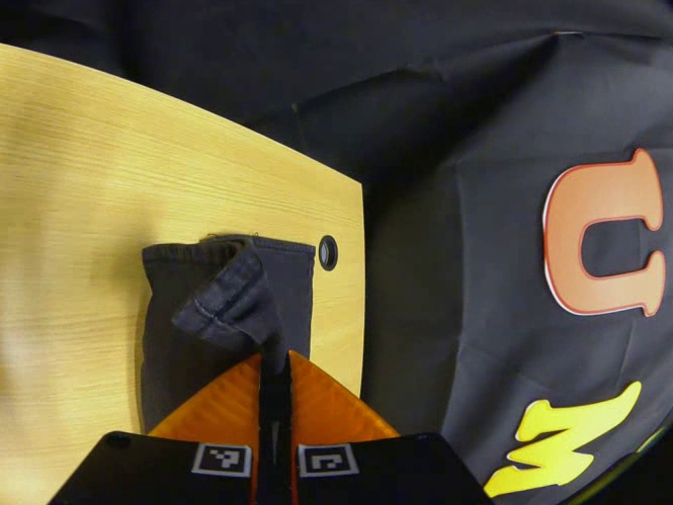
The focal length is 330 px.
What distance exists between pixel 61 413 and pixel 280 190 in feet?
1.059

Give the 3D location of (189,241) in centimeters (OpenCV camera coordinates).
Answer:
(-11.6, -0.9, 23.8)

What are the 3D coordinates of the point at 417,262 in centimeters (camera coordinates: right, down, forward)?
(11.9, 1.8, 46.2)

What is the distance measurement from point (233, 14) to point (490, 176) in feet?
1.551

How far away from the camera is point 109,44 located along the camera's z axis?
378 millimetres

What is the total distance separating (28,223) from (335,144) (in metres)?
0.485

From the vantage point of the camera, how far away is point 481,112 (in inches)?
16.29

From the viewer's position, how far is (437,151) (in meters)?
0.448

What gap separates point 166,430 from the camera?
2.95 inches

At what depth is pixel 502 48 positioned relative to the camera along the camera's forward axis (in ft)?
1.186

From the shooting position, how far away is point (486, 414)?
399 millimetres

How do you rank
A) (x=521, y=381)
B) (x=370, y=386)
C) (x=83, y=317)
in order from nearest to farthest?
(x=83, y=317)
(x=521, y=381)
(x=370, y=386)

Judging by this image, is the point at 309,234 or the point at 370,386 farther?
the point at 370,386

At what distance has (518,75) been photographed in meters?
0.371

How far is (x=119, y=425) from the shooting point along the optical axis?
0.166 m

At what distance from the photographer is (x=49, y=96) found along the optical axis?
122 millimetres

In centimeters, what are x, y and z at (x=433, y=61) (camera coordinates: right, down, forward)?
(16.9, -33.3, 41.2)

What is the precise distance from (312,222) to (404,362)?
0.277 m

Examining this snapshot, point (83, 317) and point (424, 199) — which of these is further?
point (424, 199)

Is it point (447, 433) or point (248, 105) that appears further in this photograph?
point (248, 105)

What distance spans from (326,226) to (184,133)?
0.805 feet

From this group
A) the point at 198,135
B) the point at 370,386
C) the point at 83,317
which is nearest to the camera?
the point at 83,317

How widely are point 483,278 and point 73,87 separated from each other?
1.660 ft
